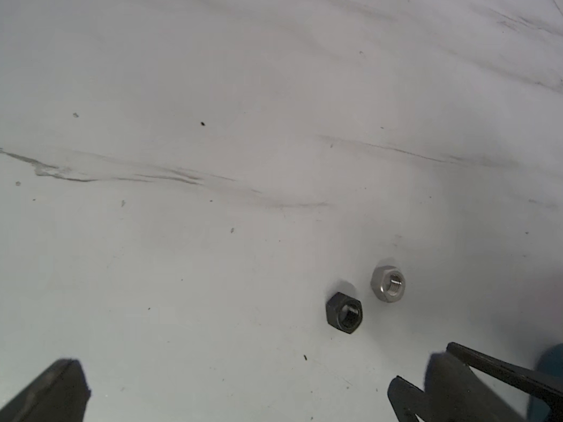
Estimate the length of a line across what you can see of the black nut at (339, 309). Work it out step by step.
Actual size: about 2.9 cm
Endpoints: (326, 303), (361, 321)
Apparent size = sqrt((361 - 326)^2 + (321 - 303)^2) = 39 px
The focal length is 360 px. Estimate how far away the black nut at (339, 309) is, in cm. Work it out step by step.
Depth = focal length * actual size / apparent size = 360 * 2.9 / 39 = 26.8 cm
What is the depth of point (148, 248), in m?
0.22
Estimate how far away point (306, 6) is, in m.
0.28
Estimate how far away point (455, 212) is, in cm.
32.5
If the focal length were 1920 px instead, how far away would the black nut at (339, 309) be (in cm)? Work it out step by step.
Depth = focal length * actual size / apparent size = 1920 * 2.9 / 39 = 142.8 cm
